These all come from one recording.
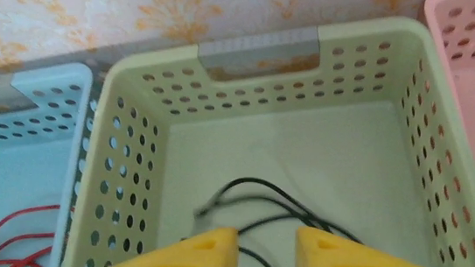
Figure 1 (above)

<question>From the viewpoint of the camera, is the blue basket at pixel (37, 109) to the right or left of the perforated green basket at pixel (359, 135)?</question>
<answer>left</answer>
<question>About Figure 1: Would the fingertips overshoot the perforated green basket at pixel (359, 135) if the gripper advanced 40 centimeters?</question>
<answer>yes</answer>
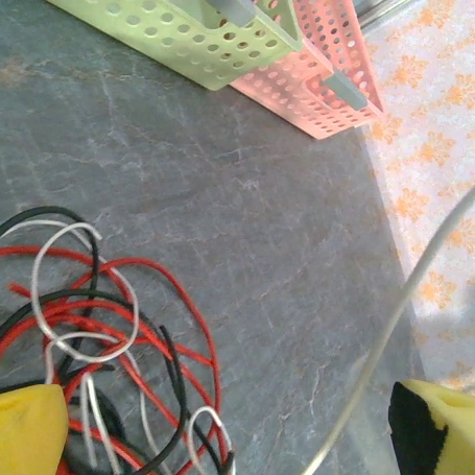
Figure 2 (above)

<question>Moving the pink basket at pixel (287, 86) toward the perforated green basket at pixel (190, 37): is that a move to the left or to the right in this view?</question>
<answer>left</answer>
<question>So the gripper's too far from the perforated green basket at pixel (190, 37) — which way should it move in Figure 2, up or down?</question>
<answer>up</answer>
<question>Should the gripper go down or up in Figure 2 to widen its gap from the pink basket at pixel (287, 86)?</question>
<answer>down</answer>
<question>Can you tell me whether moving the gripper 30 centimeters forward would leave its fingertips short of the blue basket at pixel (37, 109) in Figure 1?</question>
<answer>no</answer>
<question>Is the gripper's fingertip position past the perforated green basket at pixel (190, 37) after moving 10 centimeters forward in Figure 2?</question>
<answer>no</answer>
